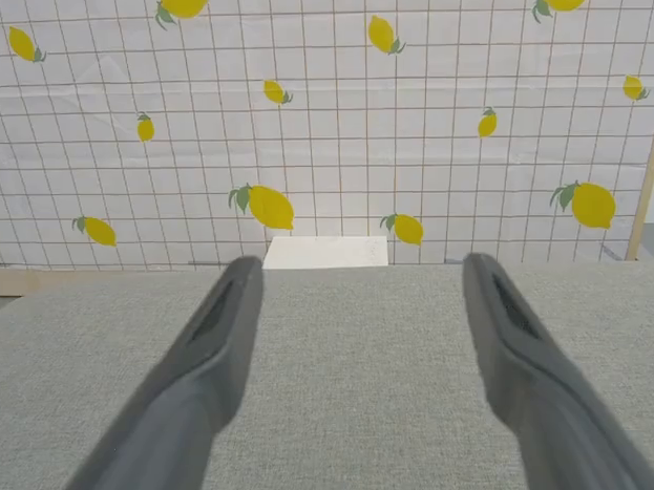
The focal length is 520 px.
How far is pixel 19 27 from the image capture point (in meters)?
0.832

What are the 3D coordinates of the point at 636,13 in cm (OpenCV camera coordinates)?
(47.4, -35.8, 76.2)

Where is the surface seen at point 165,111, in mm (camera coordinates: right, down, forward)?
(-279, -231, 886)

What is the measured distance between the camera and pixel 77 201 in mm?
986

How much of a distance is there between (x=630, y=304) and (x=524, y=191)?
22.24 inches

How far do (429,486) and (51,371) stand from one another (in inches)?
10.37

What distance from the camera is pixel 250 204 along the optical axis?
960 mm

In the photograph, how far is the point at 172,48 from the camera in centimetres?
83.6

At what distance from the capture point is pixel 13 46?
0.848 meters

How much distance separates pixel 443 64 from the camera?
819 mm

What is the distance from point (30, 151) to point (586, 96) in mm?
971

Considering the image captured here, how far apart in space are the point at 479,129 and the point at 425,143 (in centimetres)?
9.2

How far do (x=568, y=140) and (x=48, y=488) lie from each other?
0.864m

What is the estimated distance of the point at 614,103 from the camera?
82.5 cm

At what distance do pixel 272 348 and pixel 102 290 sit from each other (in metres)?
0.198

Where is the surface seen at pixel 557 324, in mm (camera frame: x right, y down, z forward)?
(161, 56, 357)

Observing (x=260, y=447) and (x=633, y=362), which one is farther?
(x=633, y=362)

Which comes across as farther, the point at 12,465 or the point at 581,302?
the point at 581,302

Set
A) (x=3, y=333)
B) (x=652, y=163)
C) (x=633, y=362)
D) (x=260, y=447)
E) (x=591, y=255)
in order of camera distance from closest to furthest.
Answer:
(x=260, y=447), (x=633, y=362), (x=3, y=333), (x=652, y=163), (x=591, y=255)

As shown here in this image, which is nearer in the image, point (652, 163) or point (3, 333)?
point (3, 333)

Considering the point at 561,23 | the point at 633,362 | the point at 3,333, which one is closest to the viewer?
the point at 633,362

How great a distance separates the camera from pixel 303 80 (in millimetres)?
846

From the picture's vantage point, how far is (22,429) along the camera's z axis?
30.9 centimetres
